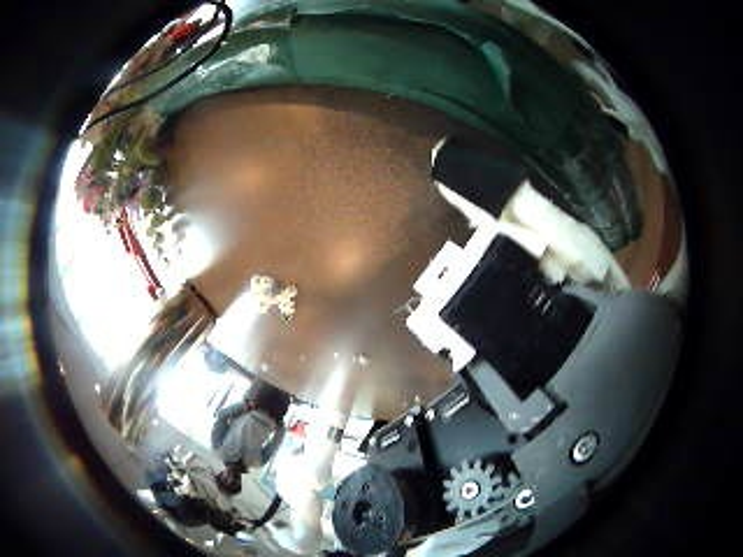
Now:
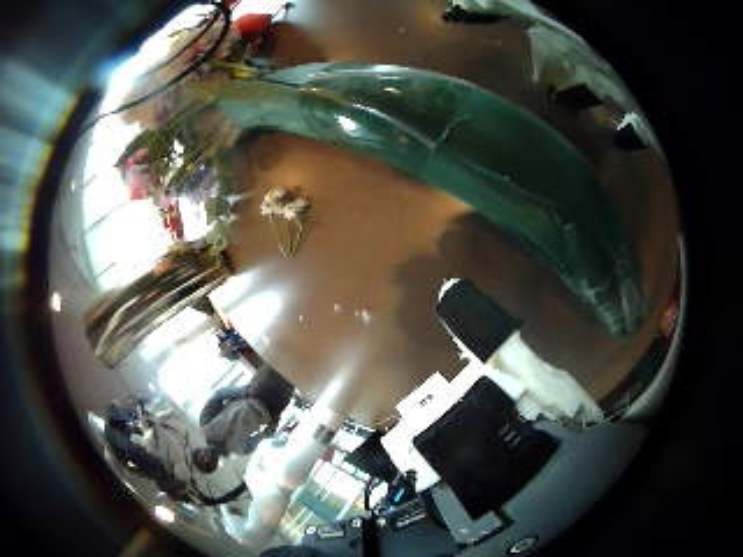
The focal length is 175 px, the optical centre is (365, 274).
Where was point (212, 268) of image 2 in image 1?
[201, 320]
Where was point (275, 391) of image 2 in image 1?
[273, 397]
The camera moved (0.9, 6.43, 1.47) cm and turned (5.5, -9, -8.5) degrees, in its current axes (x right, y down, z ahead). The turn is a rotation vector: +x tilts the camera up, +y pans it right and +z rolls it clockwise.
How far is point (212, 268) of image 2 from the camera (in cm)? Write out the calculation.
In image 1: (201, 320)
Lens distortion: too large to triangulate
Depth by eye ~ 21.0 cm
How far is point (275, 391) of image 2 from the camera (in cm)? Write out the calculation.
In image 1: (273, 397)
Lens distortion: too large to triangulate
Depth by eye ~ 105.8 cm
